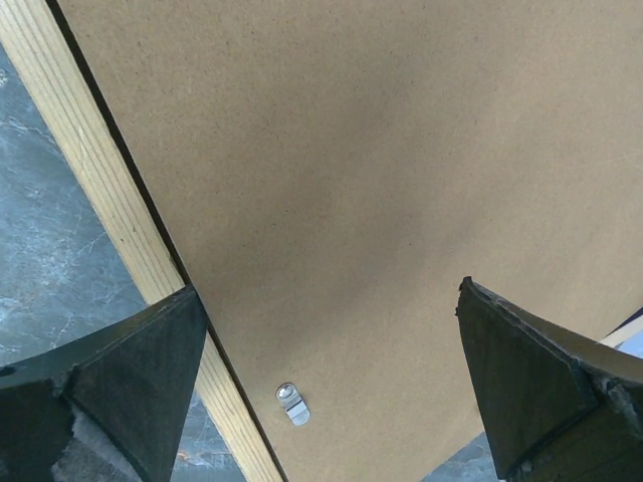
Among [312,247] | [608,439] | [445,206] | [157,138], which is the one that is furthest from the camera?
[445,206]

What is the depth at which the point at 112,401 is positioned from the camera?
0.281 feet

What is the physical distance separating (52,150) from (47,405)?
0.109 metres

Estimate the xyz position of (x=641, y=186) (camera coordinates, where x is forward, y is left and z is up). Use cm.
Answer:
(25.5, -19.4, 3.3)

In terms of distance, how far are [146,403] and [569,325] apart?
0.889 ft

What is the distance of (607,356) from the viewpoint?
0.081 metres

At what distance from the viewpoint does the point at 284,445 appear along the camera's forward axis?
217 millimetres

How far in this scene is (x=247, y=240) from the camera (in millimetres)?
171

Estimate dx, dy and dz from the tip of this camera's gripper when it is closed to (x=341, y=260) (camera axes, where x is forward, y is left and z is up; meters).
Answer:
(0.043, -0.005, 0.009)

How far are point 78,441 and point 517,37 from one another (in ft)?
0.687

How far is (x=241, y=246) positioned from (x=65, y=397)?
0.337ft

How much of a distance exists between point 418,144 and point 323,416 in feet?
0.466

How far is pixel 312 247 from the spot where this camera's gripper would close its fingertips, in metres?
0.038

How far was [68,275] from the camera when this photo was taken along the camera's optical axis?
0.539 feet

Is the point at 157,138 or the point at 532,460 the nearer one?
the point at 532,460

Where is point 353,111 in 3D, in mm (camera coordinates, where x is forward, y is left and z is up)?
(170, -12, 51)

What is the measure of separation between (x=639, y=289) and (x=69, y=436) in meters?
0.346

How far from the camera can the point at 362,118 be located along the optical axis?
0.172 metres

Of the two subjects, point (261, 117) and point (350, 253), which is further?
point (350, 253)

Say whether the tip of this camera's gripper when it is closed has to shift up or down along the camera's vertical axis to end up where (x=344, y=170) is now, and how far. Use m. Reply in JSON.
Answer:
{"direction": "up", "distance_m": 0.046}

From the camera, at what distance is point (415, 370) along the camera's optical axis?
238 mm

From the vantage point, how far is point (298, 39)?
152 mm

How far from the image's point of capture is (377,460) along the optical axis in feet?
0.828

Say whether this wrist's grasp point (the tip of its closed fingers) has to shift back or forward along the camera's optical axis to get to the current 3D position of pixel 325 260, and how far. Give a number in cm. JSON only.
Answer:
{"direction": "forward", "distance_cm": 3.9}

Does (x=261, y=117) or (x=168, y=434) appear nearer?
(x=168, y=434)

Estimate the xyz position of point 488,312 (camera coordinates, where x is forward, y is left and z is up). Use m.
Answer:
(0.117, -0.046, -0.020)

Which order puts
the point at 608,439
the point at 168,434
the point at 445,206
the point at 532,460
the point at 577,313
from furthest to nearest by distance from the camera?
the point at 577,313
the point at 445,206
the point at 168,434
the point at 532,460
the point at 608,439
